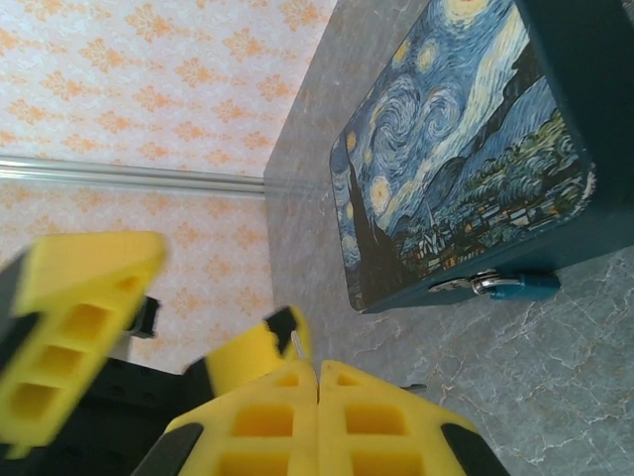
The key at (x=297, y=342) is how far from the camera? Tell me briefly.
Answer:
The depth of the key at (x=297, y=342) is 15.7 cm.
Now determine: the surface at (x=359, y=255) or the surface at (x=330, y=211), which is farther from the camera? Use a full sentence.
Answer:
Comparing the surface at (x=330, y=211) and the surface at (x=359, y=255), the more distant object is the surface at (x=330, y=211).
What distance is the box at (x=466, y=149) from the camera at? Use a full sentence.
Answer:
The distance from the camera to the box at (x=466, y=149) is 16.3 cm.
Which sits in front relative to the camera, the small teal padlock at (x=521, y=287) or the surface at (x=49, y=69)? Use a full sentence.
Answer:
Looking at the small teal padlock at (x=521, y=287) and the surface at (x=49, y=69), the camera sits closer to the small teal padlock at (x=521, y=287).
